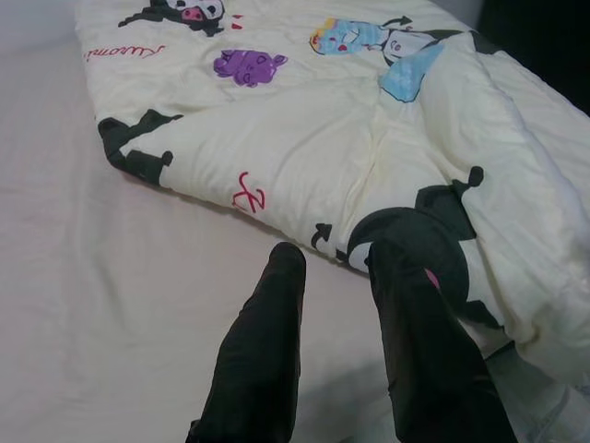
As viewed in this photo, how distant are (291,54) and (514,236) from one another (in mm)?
448

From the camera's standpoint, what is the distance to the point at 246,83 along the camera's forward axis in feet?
1.851

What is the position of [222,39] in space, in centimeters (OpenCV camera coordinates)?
(-12.9, -31.8, 65.3)

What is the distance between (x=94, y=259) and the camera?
45.9 centimetres

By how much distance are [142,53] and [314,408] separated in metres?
0.611

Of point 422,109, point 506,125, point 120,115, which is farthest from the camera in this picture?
point 120,115

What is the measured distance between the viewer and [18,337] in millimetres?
411

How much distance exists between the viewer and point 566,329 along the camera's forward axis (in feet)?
0.982

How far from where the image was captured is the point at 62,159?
570 mm

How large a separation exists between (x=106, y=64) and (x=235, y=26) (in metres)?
0.242

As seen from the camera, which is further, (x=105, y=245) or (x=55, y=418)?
(x=105, y=245)

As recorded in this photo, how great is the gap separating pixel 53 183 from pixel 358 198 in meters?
0.448

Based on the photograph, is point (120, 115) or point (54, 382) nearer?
point (54, 382)

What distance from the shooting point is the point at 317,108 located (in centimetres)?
44.4

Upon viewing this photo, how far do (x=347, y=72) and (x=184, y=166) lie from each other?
28.9 cm

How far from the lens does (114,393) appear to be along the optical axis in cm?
37.0

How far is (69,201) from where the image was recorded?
0.517 metres

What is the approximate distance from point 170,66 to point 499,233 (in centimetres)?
53.6

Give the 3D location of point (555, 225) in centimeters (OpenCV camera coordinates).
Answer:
(20.9, 0.3, 30.0)

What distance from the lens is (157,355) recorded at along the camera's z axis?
0.386 metres

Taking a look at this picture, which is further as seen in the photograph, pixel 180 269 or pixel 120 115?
pixel 120 115

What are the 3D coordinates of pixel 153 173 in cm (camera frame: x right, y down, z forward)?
(-17.9, -6.0, 46.8)

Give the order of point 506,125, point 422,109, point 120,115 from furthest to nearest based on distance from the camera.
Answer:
point 120,115, point 422,109, point 506,125
